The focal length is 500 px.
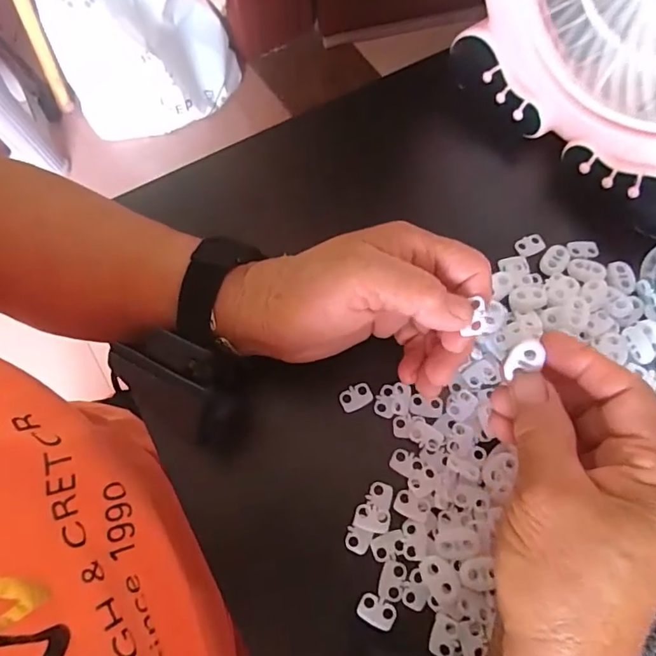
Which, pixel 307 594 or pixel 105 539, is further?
pixel 307 594

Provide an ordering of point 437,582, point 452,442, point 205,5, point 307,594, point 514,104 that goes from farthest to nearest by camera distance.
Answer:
point 205,5 → point 307,594 → point 514,104 → point 452,442 → point 437,582

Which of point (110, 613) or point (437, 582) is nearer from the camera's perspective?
point (110, 613)

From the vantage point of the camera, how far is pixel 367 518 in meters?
0.265

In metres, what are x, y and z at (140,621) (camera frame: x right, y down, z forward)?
(-0.082, 0.128, 0.218)

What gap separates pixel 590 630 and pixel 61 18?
51.68 inches

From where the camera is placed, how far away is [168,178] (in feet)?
1.188

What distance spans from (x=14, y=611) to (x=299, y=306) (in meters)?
0.153

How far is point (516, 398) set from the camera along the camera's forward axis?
0.227 m

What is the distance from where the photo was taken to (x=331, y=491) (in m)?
0.602

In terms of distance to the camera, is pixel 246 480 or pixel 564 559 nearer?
pixel 564 559

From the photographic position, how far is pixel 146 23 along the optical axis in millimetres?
1236

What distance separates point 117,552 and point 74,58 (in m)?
1.279

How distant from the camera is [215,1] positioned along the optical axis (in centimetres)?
128.0

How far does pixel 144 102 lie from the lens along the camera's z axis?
4.208 ft

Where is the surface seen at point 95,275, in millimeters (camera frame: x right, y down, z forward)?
(-121, -27, 261)

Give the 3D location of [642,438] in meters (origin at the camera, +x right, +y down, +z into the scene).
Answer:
(0.120, 0.042, 0.192)

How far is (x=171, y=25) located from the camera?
1.241 m

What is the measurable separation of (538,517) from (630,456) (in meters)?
0.044

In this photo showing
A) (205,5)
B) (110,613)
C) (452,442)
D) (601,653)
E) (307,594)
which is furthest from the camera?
(205,5)

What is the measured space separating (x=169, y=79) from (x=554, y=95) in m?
1.110

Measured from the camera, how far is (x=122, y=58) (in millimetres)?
1153

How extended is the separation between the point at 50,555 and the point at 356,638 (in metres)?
0.410
